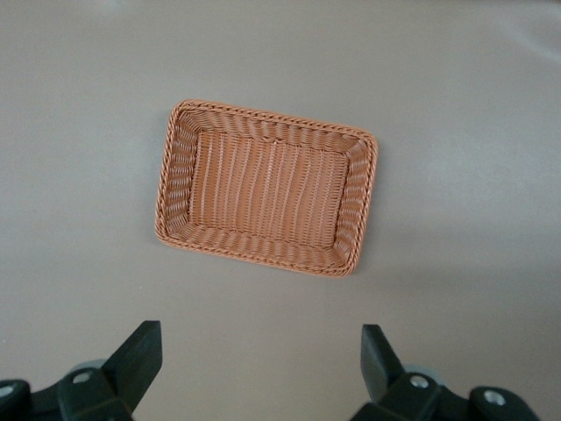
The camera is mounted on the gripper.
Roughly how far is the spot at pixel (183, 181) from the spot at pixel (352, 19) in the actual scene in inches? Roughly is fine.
16 inches
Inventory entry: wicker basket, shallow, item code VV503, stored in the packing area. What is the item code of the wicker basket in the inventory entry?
The item code of the wicker basket is VV503.
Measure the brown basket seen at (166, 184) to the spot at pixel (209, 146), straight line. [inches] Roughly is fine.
4 inches
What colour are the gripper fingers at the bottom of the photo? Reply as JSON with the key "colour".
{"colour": "black"}
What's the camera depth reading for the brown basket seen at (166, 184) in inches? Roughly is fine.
22 inches
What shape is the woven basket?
Rectangular with rounded corners
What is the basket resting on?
A plain, smooth grey surface
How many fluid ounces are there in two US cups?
There are 16 US fluid ounces in two US cups.
